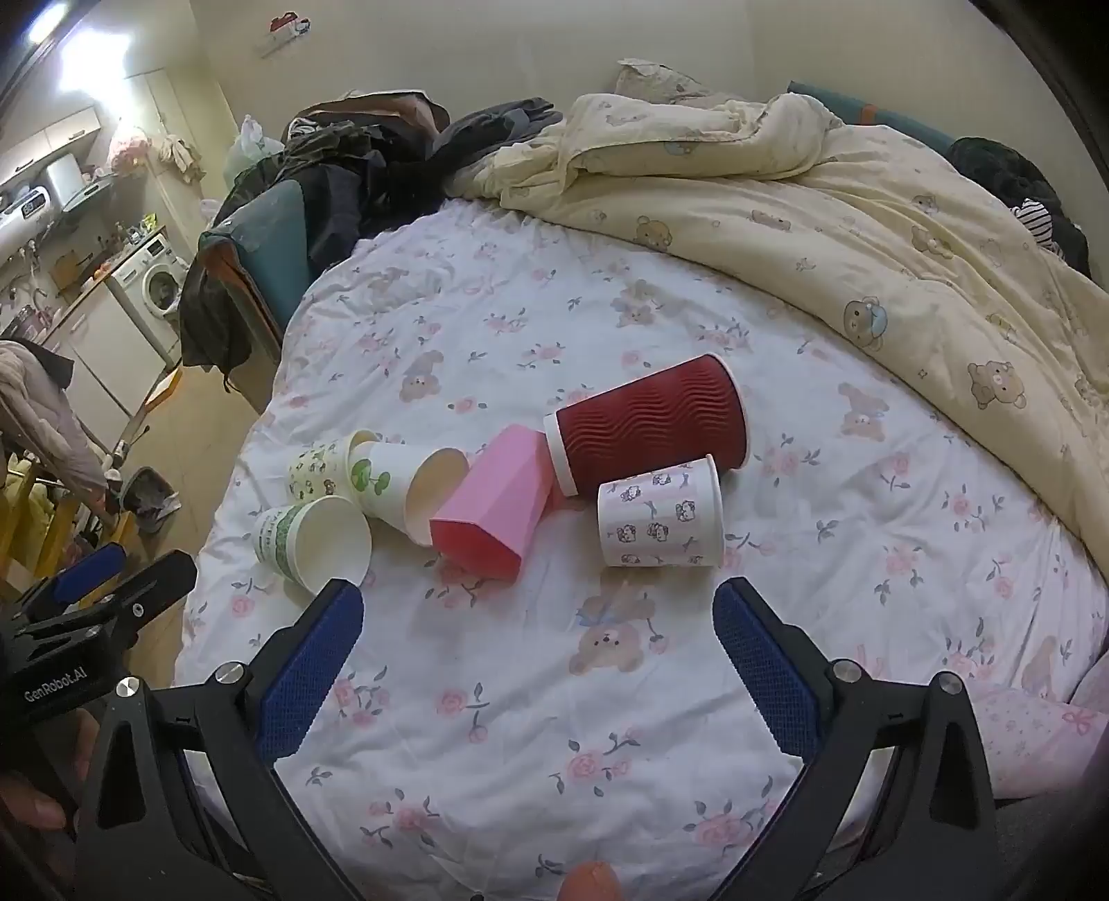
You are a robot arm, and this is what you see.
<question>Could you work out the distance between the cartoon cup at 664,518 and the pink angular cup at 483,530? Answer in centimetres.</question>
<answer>10.2cm</answer>
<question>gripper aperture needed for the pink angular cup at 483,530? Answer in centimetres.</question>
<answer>5.4cm</answer>
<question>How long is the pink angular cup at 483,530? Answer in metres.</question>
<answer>0.107m</answer>
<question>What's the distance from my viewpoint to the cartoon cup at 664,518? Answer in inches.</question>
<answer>9.0in</answer>
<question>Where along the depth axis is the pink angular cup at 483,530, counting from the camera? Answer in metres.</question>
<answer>0.239m</answer>
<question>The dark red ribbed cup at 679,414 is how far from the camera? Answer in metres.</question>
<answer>0.255m</answer>
